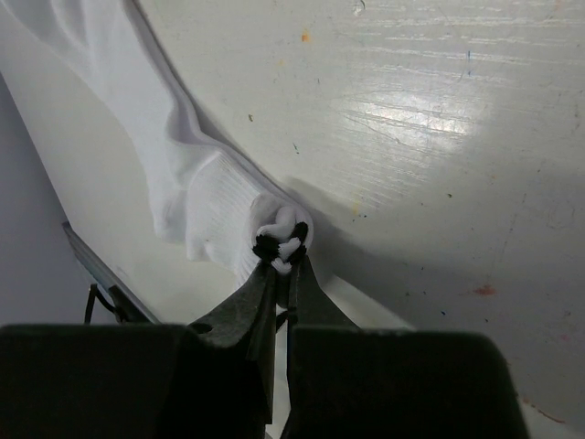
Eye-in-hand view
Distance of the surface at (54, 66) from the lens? 29.3 cm
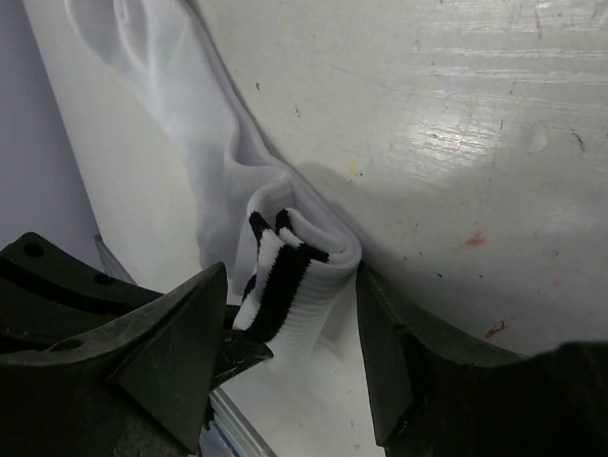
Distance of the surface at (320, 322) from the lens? 16.3 cm
